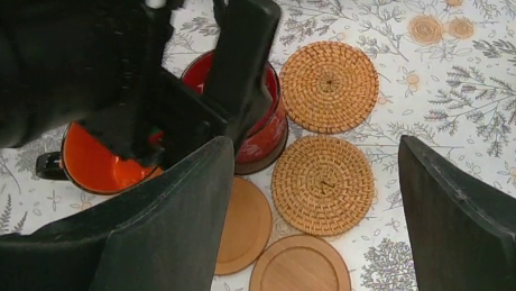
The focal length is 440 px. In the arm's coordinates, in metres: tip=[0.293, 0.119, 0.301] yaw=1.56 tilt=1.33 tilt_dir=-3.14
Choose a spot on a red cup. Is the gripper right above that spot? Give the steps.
Red cup: at (265, 142)
Where the gripper would land: (328, 247)
Error right in the picture ~ -0.056 m
Error up in the picture ~ 0.082 m
Picture right, in the arm's axes = (cos(yaw), sin(yaw)) = (cos(1.56), sin(1.56)) = (0.011, 1.000)
Picture up, in the arm's axes = (-sin(yaw), cos(yaw)) = (-1.000, 0.011)
Move = error right * picture right + error up * picture up = -0.056 * (0.011, 1.000) + 0.082 * (-1.000, 0.011) = (-0.083, -0.055) m
Goal = tip + move = (0.293, 0.119) + (-0.083, -0.055) = (0.210, 0.064) m
Length of the move = sqrt((-0.083)**2 + (-0.055)**2) = 0.100 m
Lined up (within 0.02 m)? 0.100 >= 0.02, so no
